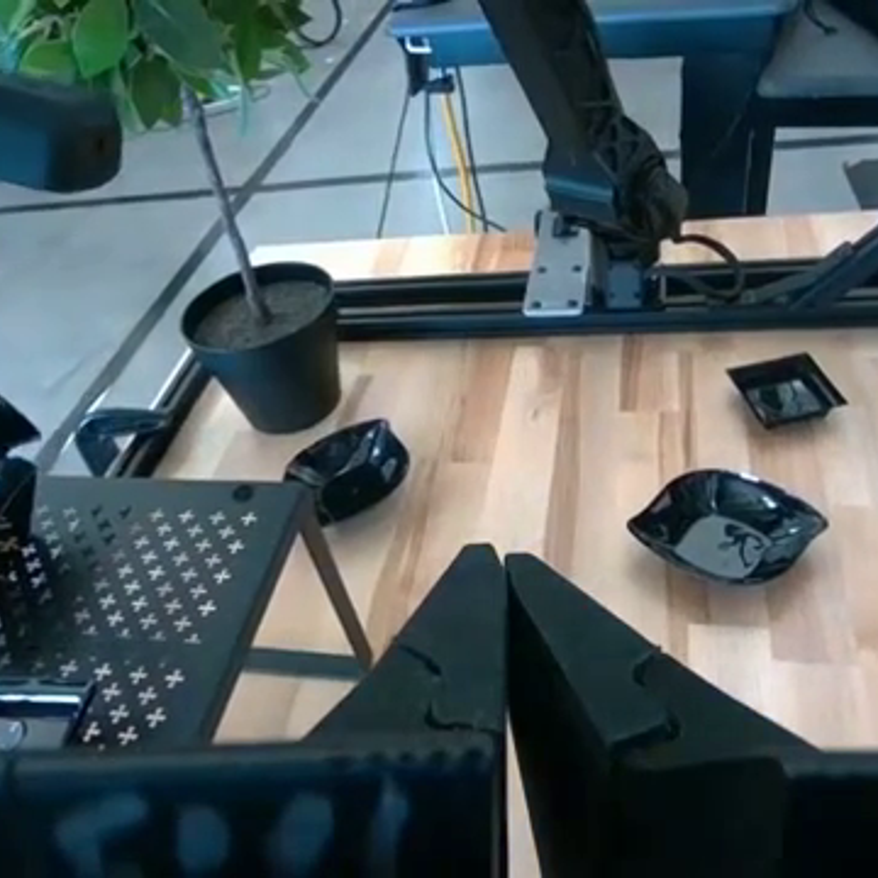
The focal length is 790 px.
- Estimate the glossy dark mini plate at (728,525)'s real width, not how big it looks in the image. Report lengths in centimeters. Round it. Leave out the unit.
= 9
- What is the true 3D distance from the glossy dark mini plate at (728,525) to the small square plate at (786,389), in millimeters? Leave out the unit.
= 145
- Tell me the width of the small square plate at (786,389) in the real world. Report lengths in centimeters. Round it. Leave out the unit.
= 6
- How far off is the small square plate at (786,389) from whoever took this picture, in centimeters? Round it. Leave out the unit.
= 56
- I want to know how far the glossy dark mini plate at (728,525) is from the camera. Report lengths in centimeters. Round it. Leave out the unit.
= 47
